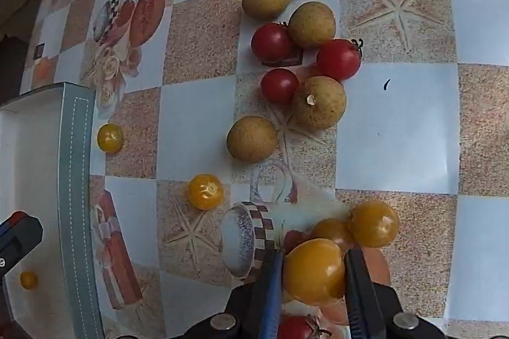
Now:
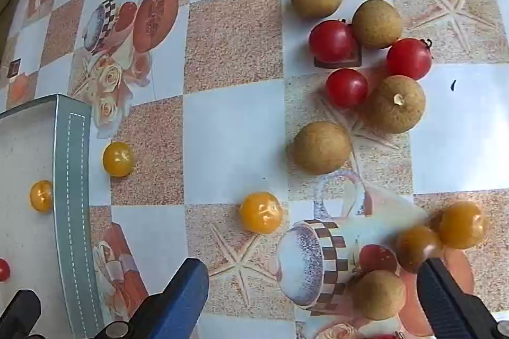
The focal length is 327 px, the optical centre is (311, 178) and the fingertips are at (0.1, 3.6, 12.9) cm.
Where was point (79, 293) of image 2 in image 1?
[74, 247]
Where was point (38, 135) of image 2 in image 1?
[55, 112]
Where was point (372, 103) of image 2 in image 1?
[294, 102]
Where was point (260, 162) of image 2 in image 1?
[211, 148]
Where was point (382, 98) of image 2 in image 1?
[298, 98]
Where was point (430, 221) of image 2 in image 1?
[347, 216]
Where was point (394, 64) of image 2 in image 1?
[322, 65]
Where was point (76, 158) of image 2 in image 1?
[79, 135]
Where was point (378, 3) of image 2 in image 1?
[310, 6]
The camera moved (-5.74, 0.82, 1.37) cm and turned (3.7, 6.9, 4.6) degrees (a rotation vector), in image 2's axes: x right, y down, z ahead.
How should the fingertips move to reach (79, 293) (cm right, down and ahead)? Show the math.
Match in image 1: (74, 247)
Lens distortion: too large to triangulate
Estimated depth ~ 17.6 cm
Right of the camera ~ -16.3 cm
Down from the camera ~ 8.1 cm
From the fingertips = (right, down, depth) - fingertips = (-16.3, 8.1, 17.6) - (0.1, 3.6, 12.9) = (-16.4, 4.5, 4.7) cm
If I closed now, would that point be between the fingertips? no
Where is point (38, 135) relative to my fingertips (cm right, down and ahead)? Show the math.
Match in image 1: (55, 112)
Lens distortion: too large to triangulate
Estimated depth ~ 21.0 cm
Right of the camera ~ -23.9 cm
Down from the camera ~ -3.8 cm
From the fingertips = (right, down, depth) - fingertips = (-23.9, -3.8, 21.0) - (0.1, 3.6, 12.9) = (-24.0, -7.4, 8.1) cm
If I closed now, would that point be between the fingertips? no
